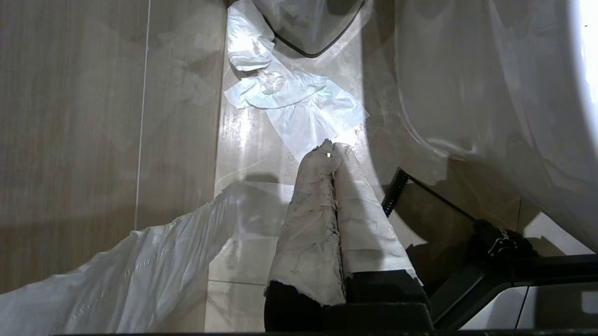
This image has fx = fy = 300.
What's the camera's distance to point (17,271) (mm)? It's about 195 millimeters away.
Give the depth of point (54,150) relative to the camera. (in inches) Roughly 8.3 inches from the viewpoint.
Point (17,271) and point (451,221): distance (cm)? They're about 62.9 centimeters apart.
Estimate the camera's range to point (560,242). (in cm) Somewhere near 61.5 centimeters.
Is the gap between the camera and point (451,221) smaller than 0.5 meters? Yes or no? no
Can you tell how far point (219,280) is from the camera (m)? Point (219,280) sits about 0.603 meters away.
